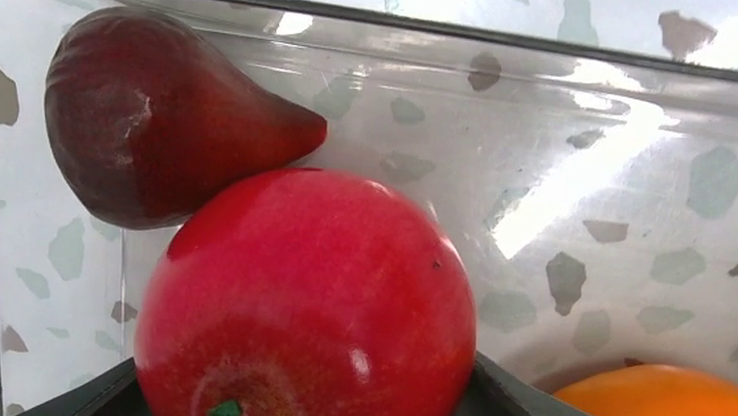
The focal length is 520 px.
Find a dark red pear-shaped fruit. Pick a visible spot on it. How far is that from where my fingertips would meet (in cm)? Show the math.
Where the fingertips would meet: pixel (311, 353), depth: about 14.8 cm
Dark red pear-shaped fruit: pixel (154, 117), depth: about 10.5 cm
Forward = object depth - fingertip depth = 10.5 - 14.8 = -4.3 cm
Right of the fingertips: about -3.0 cm
Down from the fingertips: about -5.5 cm
Straight-line distance = sqrt(forward^2 + right^2 + down^2) = sqrt((-4.3)^2 + (-3.0)^2 + (-5.5)^2) = 7.6 cm
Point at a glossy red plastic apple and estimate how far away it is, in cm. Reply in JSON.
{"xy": [306, 330], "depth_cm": 9.0}
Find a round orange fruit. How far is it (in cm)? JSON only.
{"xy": [664, 410], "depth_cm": 13.3}
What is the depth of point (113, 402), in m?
0.104
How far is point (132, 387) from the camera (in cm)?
11.2
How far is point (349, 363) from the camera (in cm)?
9.0
